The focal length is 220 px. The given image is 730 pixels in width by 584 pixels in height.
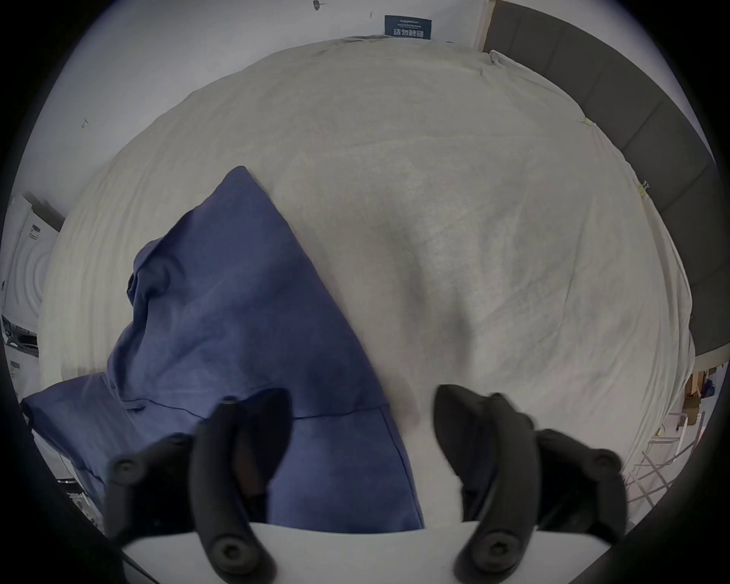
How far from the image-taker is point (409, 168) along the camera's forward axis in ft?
0.49

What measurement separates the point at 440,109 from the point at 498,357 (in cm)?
25.9

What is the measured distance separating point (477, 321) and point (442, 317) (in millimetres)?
23

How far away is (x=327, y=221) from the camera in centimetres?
13.6

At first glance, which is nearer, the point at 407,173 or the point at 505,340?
the point at 505,340

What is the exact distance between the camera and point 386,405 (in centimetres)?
10.6

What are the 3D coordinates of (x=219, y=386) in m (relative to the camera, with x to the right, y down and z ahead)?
(-0.091, 0.059, 0.107)

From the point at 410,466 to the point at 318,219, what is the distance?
0.540ft

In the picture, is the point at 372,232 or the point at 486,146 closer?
the point at 372,232

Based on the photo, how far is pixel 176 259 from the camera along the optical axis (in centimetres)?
12.6

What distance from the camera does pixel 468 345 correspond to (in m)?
0.12

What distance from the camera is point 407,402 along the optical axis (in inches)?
4.24

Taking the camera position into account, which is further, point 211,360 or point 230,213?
point 230,213

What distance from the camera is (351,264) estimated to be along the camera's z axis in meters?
0.13

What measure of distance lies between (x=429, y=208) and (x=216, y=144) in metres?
0.25

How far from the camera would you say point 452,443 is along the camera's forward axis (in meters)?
0.08

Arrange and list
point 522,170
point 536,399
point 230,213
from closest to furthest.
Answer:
1. point 536,399
2. point 230,213
3. point 522,170

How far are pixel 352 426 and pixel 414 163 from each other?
18.9cm

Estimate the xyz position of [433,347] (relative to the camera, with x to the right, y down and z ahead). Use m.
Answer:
(0.038, 0.031, 0.116)

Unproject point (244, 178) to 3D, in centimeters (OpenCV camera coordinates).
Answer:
(-9.8, -9.2, 14.1)

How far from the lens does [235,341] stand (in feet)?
0.37

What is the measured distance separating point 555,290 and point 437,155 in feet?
0.48

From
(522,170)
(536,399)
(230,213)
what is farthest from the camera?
(522,170)
